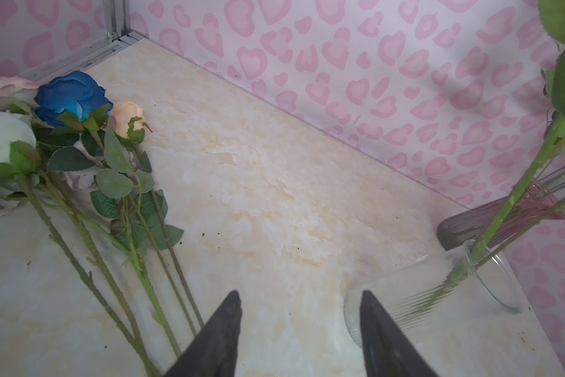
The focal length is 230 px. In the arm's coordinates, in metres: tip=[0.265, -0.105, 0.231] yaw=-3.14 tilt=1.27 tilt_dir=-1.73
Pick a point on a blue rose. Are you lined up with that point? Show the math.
Blue rose: pixel (72, 93)
Going straight down, the gripper lands at: (196, 367)
Error right in the picture ≈ -0.208 m
Error up in the picture ≈ 0.206 m
Picture right, in the arm's axes = (cos(yaw), sin(yaw)) = (cos(-3.14), sin(-3.14)) = (-1.000, -0.002)
Picture up, in the arm's axes = (-sin(yaw), cos(yaw)) = (0.002, -1.000)
Move = error right × picture right + error up × picture up = -0.208 × (-1.000, -0.002) + 0.206 × (0.002, -1.000) = (0.208, -0.206) m
New position = tip + move = (0.265, -0.105) + (0.208, -0.206) = (0.473, -0.311) m
Distance to move = √(0.208² + (-0.206)²) = 0.293 m
Lined up (within 0.02 m)? 0.293 ≥ 0.02, so no
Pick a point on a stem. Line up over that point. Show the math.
Stem: pixel (56, 236)
Going straight down, the gripper lands at: (196, 367)
Error right in the picture ≈ -0.168 m
Error up in the picture ≈ 0.091 m
Picture right, in the arm's axes = (cos(yaw), sin(yaw)) = (cos(-3.14), sin(-3.14)) = (-1.000, -0.002)
Picture up, in the arm's axes = (-sin(yaw), cos(yaw)) = (0.002, -1.000)
Move = error right × picture right + error up × picture up = -0.168 × (-1.000, -0.002) + 0.091 × (0.002, -1.000) = (0.168, -0.091) m
New position = tip + move = (0.265, -0.105) + (0.168, -0.091) = (0.433, -0.196) m
Distance to move = √(0.168² + (-0.091)²) = 0.191 m
Lined up already (within 0.02 m)? 0.191 ≥ 0.02, so no
